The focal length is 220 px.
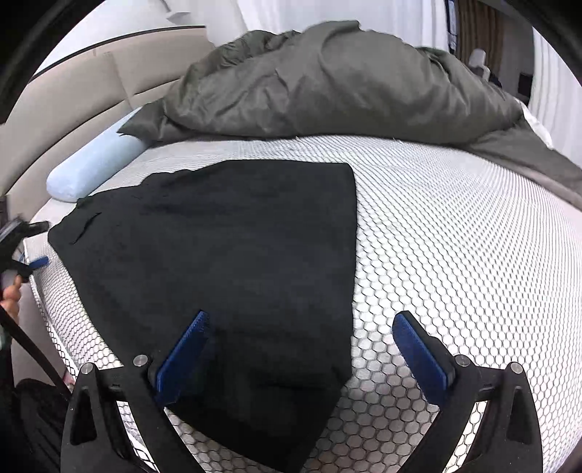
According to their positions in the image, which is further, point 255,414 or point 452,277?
point 452,277

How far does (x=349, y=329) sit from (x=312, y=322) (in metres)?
0.025

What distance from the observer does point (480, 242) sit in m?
0.188

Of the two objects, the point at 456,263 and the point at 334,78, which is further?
the point at 334,78

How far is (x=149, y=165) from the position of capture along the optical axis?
0.486 m

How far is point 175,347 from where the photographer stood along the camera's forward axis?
0.075 metres

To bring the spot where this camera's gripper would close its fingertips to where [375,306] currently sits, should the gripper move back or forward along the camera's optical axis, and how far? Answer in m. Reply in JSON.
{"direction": "forward", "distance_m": 0.026}

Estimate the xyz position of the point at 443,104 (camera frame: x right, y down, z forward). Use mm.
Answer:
(289, -292, 302)

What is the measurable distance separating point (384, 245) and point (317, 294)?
8.8 centimetres

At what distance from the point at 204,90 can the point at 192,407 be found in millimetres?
726

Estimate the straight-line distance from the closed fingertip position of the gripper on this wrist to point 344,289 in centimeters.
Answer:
4.2

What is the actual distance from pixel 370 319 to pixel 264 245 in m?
0.103

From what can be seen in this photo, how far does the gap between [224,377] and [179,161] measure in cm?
50.2

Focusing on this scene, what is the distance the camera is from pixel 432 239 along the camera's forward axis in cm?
19.7

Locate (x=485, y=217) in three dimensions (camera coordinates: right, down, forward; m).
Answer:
(0.245, -0.043, 0.216)

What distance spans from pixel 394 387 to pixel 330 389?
4.2 cm

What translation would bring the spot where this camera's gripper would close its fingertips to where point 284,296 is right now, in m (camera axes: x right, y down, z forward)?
(-0.011, -0.005, 0.020)

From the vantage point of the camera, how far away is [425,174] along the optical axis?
29.1 centimetres

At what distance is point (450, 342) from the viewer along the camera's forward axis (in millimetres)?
125

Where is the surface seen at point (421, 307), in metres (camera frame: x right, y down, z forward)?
(0.094, 0.044, 0.149)

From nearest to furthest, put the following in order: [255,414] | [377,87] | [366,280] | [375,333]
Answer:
[255,414], [375,333], [366,280], [377,87]

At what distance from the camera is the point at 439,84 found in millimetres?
285

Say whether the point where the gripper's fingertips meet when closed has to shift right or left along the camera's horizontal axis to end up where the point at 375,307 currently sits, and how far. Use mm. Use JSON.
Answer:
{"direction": "right", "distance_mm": 55}

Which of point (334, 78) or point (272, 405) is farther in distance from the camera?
point (334, 78)

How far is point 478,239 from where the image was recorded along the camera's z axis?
19.1cm

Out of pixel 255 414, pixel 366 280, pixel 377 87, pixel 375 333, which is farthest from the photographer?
pixel 377 87

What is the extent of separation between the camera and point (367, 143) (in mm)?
386
